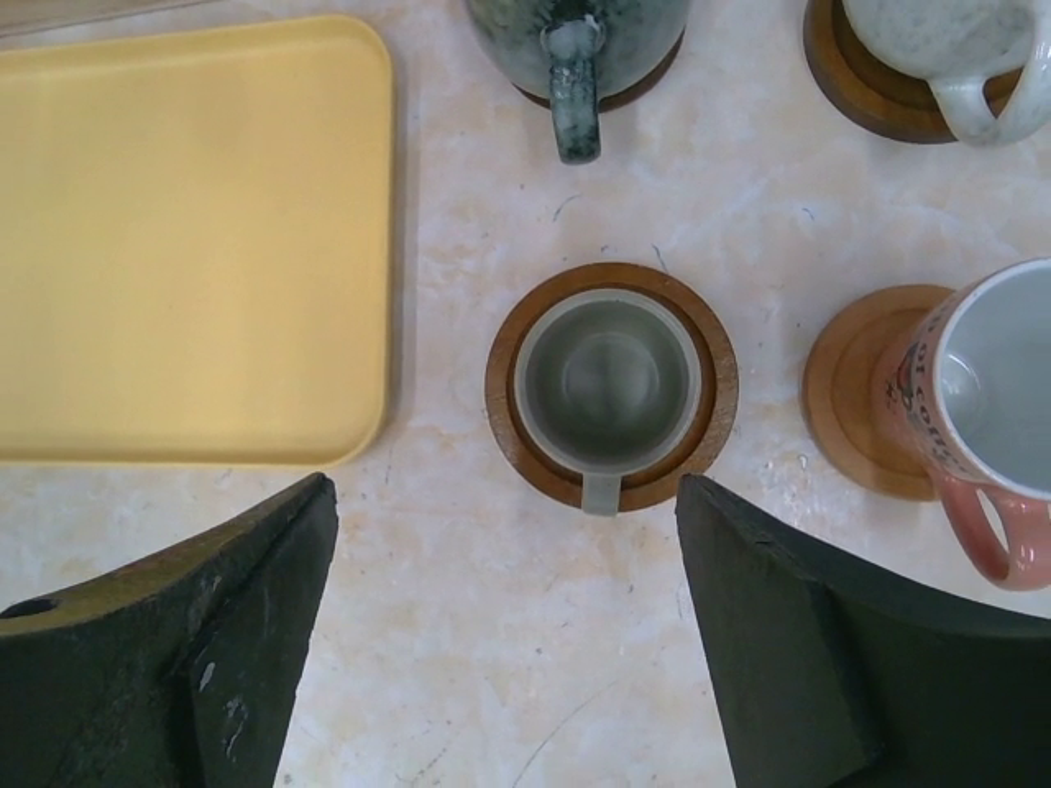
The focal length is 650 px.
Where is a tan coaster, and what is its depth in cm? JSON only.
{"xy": [854, 396], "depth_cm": 26.7}
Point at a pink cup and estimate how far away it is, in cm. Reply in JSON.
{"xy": [1002, 386], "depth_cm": 25.1}
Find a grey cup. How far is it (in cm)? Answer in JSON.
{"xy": [608, 383], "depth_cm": 28.0}
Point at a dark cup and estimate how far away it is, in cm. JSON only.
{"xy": [575, 40], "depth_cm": 22.0}
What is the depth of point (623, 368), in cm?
27.9
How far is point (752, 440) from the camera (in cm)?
27.9
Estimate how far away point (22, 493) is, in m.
0.34
